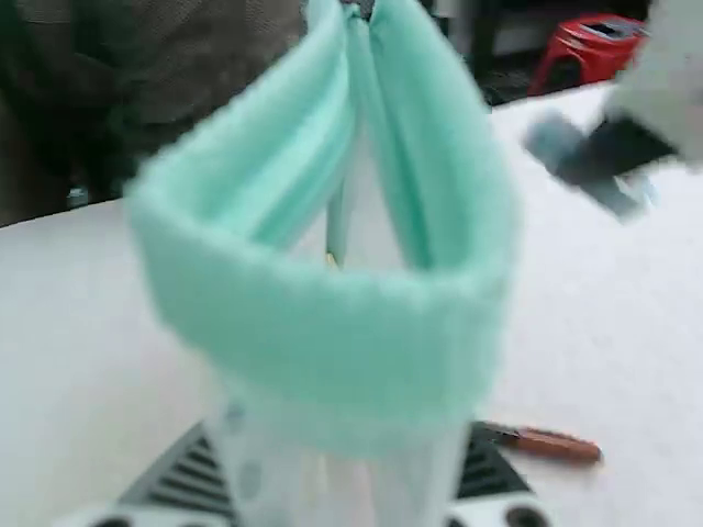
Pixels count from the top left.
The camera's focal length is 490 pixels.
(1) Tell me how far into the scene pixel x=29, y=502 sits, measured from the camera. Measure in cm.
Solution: 26.3 cm.
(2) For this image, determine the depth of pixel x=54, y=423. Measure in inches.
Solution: 11.7 in.
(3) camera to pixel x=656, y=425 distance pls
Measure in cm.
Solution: 26.8 cm.
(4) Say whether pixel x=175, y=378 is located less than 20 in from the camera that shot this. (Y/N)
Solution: Y.
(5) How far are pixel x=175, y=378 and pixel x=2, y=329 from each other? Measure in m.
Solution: 0.150 m.
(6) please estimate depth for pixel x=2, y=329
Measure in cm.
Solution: 36.0 cm.
